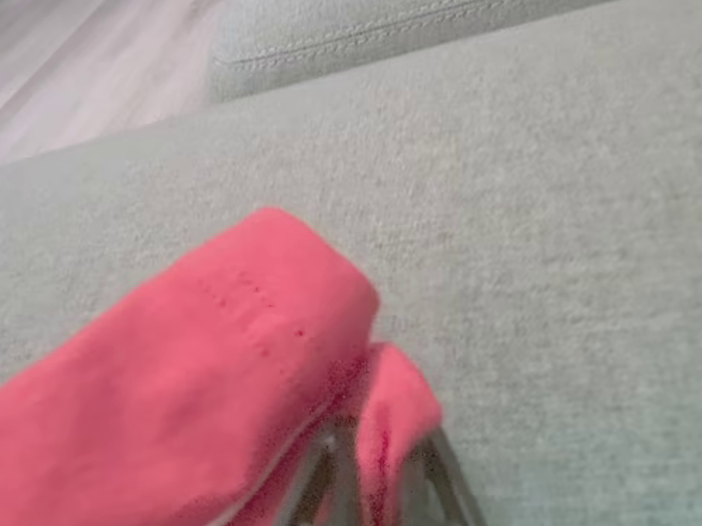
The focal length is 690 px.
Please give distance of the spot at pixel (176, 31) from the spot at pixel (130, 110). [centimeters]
40 centimeters
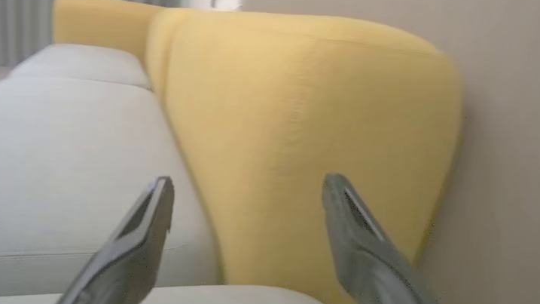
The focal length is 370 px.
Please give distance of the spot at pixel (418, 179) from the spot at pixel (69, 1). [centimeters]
256 centimeters
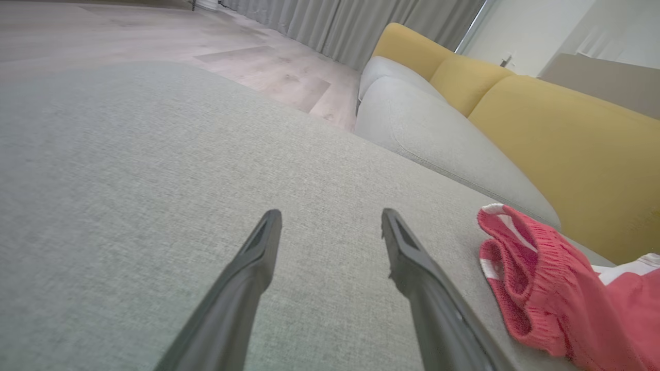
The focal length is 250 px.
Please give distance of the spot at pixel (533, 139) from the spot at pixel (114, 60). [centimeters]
173 centimeters
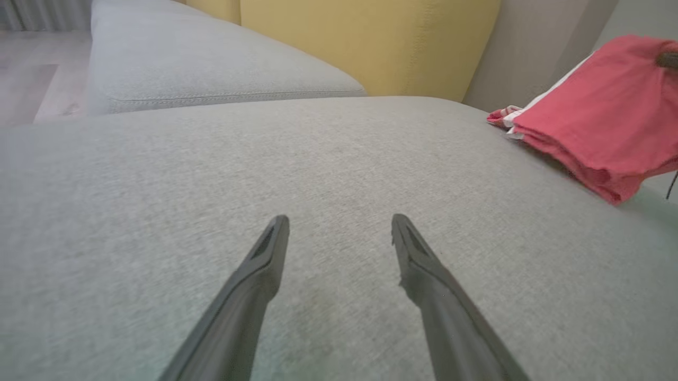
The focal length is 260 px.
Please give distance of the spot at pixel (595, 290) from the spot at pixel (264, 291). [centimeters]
20 centimeters
